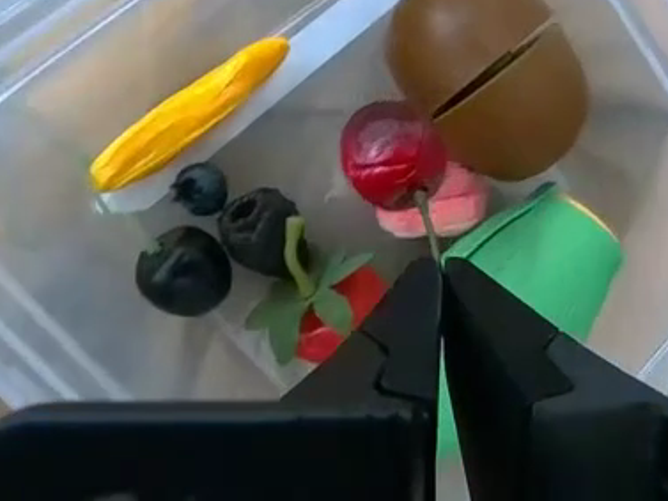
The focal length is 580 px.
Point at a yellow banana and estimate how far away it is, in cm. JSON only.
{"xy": [178, 121], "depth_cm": 15.7}
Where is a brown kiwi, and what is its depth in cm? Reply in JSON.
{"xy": [482, 59], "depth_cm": 15.3}
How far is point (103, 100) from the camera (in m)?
0.166
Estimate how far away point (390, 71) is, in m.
0.174
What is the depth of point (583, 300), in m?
0.165
